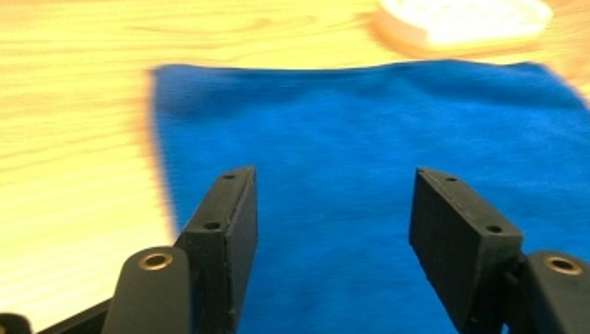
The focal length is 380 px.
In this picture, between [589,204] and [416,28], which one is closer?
[589,204]

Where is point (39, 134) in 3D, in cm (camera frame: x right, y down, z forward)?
(-12.3, -1.5, 18.3)

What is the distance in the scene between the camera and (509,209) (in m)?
0.194

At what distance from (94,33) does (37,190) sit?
0.416 ft

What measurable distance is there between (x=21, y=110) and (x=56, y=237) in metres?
0.082

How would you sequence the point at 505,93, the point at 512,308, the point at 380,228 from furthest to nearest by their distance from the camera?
1. the point at 505,93
2. the point at 380,228
3. the point at 512,308

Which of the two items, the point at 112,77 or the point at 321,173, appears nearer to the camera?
the point at 321,173

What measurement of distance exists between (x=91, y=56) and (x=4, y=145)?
0.079 m

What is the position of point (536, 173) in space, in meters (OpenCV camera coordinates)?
(0.141, 0.004, 0.217)

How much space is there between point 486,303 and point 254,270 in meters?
0.097

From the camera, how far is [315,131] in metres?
0.209

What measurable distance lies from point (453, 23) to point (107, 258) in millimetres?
306

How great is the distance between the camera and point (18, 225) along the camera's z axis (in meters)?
0.151

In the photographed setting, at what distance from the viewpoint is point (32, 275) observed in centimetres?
13.9

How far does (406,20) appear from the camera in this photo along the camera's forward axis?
0.281 meters

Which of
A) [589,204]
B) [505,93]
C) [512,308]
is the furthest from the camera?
[505,93]

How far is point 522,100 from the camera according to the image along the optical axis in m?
0.262

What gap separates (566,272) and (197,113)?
17.1 cm

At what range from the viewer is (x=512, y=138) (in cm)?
23.6

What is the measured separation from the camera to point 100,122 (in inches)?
7.67

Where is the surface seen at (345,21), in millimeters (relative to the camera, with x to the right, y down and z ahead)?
(42, -119, 312)

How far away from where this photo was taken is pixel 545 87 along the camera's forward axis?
26.7 cm

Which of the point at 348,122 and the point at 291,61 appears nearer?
the point at 348,122
